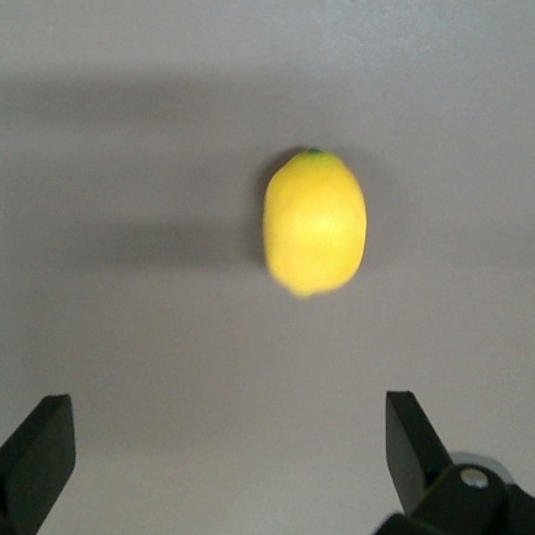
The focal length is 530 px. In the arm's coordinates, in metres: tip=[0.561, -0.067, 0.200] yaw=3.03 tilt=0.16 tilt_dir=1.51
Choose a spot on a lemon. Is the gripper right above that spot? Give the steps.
Lemon: pixel (314, 200)
Where the gripper would land: (242, 219)
Error right in the picture ≈ 0.040 m
Error up in the picture ≈ 0.027 m
Picture right, in the arm's axes = (cos(yaw), sin(yaw)) = (cos(3.03), sin(3.03)) = (-0.994, 0.111)
Picture up, in the arm's axes = (-sin(yaw), cos(yaw)) = (-0.111, -0.994)
Move = error right × picture right + error up × picture up = 0.040 × (-0.994, 0.111) + 0.027 × (-0.111, -0.994) = (-0.043, -0.022) m
Goal = tip + move = (0.561, -0.067) + (-0.043, -0.022) = (0.518, -0.089) m
Length of the move = √((-0.043)² + (-0.022)²) = 0.048 m
Lined up (within 0.02 m)? 0.048 ≥ 0.02, so no
